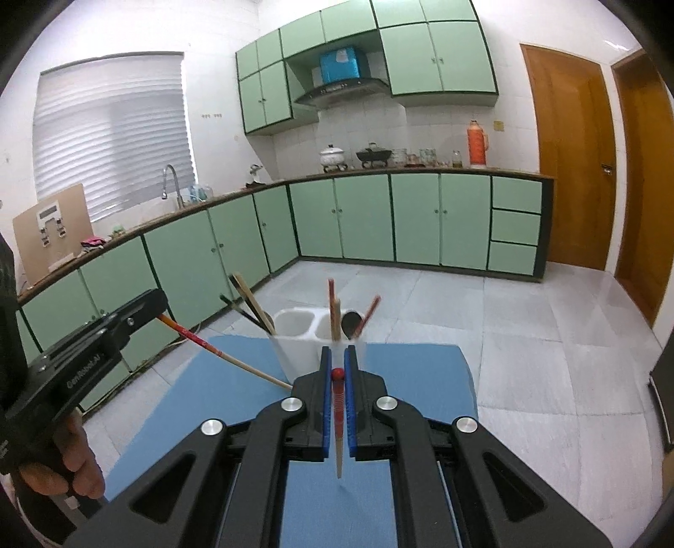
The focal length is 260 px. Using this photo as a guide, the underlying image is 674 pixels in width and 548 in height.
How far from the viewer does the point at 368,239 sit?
208.8cm

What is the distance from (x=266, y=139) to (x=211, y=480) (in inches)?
122.75

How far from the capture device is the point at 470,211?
5.169 ft

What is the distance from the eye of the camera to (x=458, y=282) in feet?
5.673

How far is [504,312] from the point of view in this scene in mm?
1322

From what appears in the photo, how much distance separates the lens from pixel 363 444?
6.3 centimetres

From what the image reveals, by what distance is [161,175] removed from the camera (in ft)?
5.214

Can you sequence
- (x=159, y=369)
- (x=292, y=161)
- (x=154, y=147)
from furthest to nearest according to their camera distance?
1. (x=292, y=161)
2. (x=154, y=147)
3. (x=159, y=369)

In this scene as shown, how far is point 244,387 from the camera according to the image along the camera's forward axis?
1.472 feet

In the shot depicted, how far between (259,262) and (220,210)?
56.2 cm

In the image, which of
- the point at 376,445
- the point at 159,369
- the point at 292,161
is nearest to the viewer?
the point at 376,445

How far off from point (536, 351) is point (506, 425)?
498 mm

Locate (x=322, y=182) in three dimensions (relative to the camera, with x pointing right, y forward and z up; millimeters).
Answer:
(-122, 2033, 863)

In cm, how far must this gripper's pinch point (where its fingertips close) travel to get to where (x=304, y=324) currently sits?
31.9

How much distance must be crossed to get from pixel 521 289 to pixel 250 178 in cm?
266.0

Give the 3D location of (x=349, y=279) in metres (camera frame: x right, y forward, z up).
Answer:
(0.098, 1.997, 0.054)

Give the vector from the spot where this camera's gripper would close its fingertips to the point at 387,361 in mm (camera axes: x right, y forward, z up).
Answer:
(94, 342, -105)

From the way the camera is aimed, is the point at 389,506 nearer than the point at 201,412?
Yes

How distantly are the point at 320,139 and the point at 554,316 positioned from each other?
2597mm

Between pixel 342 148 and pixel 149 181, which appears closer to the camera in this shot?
pixel 149 181

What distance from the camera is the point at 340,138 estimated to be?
7.493ft

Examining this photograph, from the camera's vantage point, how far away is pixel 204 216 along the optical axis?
150.1 centimetres

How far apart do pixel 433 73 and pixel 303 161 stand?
66.61 inches

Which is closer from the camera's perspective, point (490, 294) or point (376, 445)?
point (376, 445)

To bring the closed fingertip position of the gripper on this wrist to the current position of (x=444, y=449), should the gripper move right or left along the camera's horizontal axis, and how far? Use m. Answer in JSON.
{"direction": "right", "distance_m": 0.030}

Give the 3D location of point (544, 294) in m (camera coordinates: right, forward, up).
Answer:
(1.459, 1.387, -0.058)

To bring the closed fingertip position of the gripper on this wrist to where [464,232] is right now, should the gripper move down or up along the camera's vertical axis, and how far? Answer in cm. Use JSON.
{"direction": "up", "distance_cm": 42.4}
